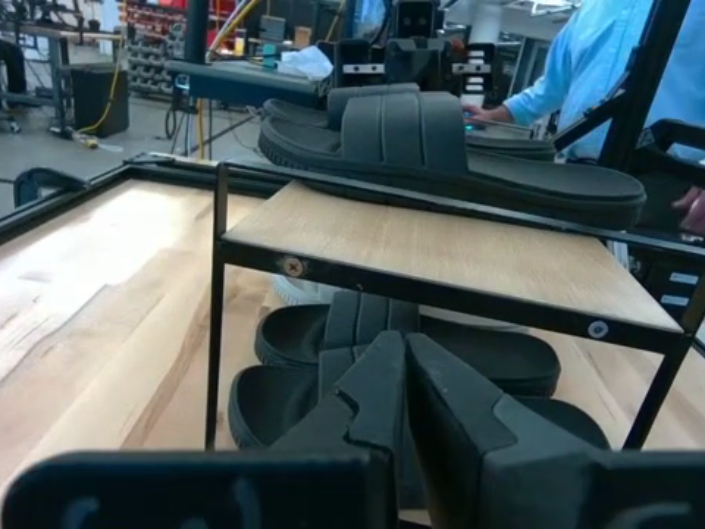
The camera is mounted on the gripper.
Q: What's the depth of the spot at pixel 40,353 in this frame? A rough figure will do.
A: 37 cm
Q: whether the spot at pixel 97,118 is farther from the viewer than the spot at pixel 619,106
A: yes
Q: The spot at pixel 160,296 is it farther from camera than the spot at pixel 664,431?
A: yes
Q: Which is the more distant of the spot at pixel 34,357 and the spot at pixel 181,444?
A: the spot at pixel 34,357
